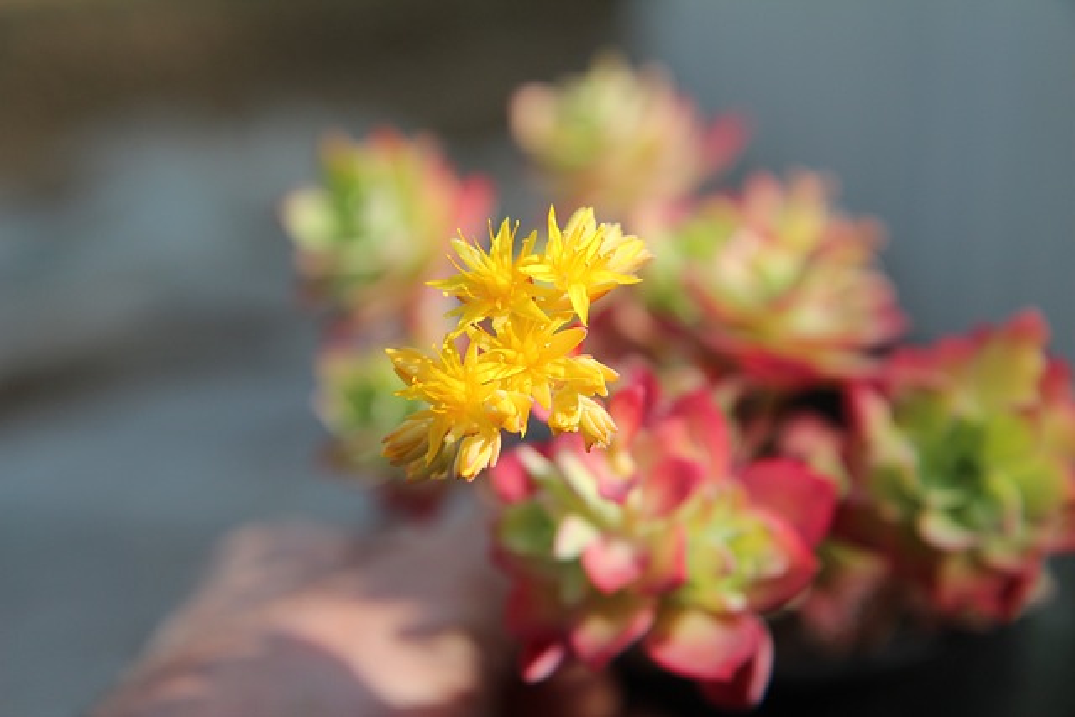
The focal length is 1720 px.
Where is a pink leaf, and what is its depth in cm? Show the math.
Position in the image: (704, 643)
Edges: (645, 643), (760, 643)
Size in pixels = 760 - 645 = 115 px
Actual size ~ 1.4 cm
Depth = focal length * actual size / size in pixels = 1720 * 1.4 / 115 = 20.9 cm
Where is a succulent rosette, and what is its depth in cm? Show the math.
Position in the image: (657, 544)
Edges: (496, 534), (815, 558)
Size in pixels = sqrt((815 - 496)**2 + (558 - 534)**2) = 320 px
Actual size ~ 3.9 cm
Depth = focal length * actual size / size in pixels = 1720 * 3.9 / 320 = 21.0 cm
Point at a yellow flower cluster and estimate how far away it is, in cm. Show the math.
Position in the image: (514, 348)
Edges: (417, 476), (605, 224)
Size in pixels = sqrt((605 - 417)**2 + (476 - 224)**2) = 314 px
Actual size ~ 3.2 cm
Depth = focal length * actual size / size in pixels = 1720 * 3.2 / 314 = 17.5 cm
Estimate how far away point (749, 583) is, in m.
0.212
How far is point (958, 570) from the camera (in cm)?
22.7
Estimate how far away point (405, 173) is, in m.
0.275
